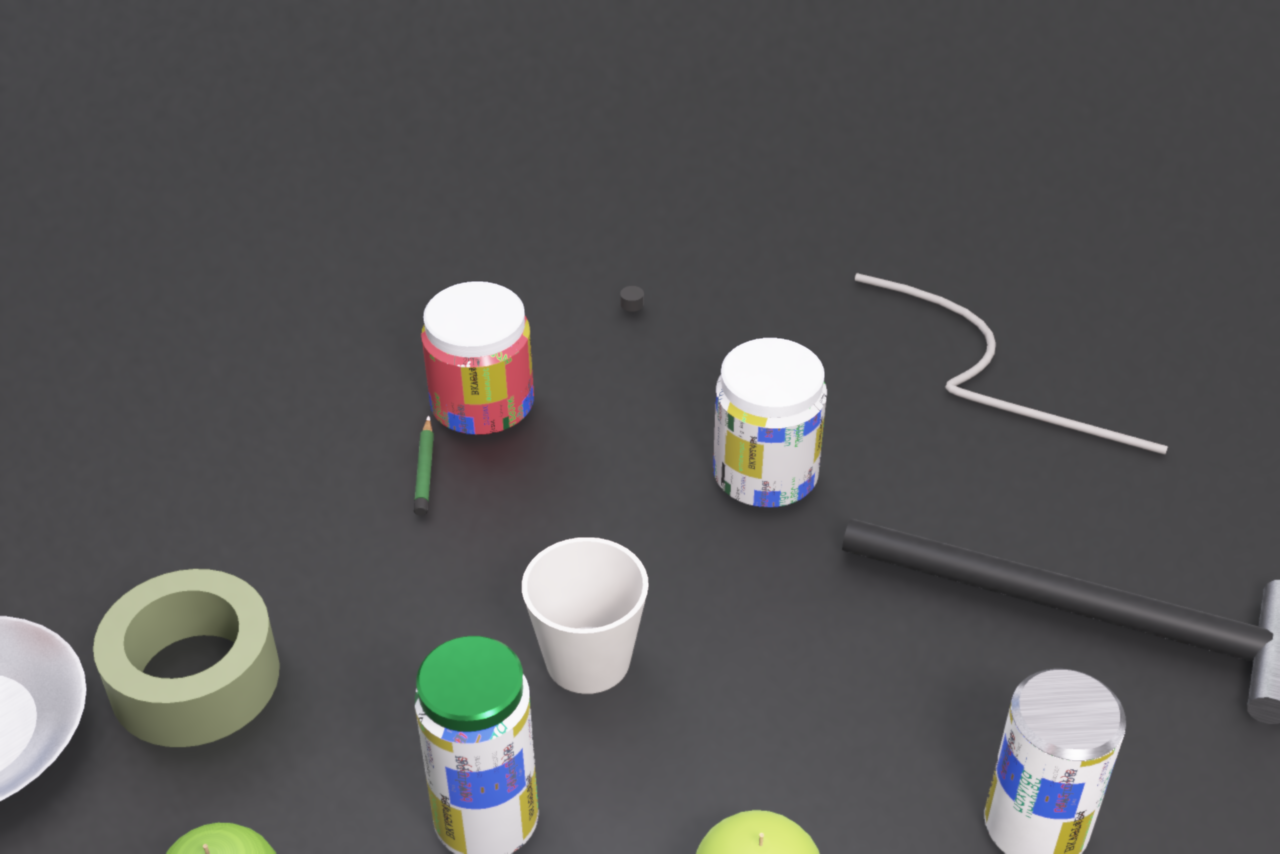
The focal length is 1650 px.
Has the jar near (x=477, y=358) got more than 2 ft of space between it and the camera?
yes

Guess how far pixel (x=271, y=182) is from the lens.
5.1 ft

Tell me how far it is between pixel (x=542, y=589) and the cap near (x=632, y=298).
1.2 ft

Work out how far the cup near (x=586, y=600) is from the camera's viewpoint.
3.8 ft

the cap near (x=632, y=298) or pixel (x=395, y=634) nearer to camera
pixel (x=395, y=634)

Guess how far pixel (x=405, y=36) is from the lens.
5.8 ft

